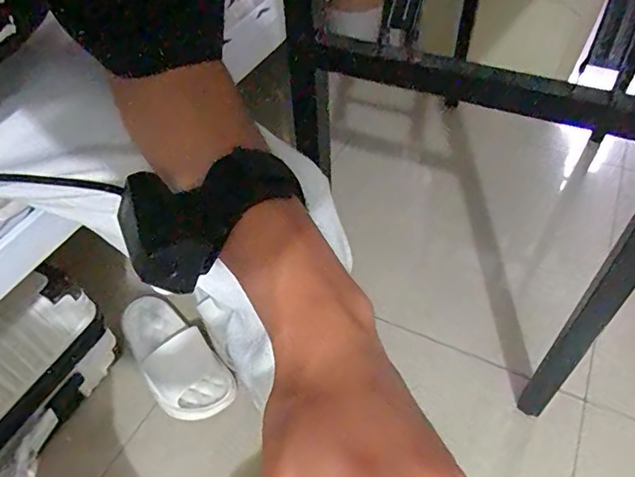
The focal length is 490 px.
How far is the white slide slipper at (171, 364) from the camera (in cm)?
80.2
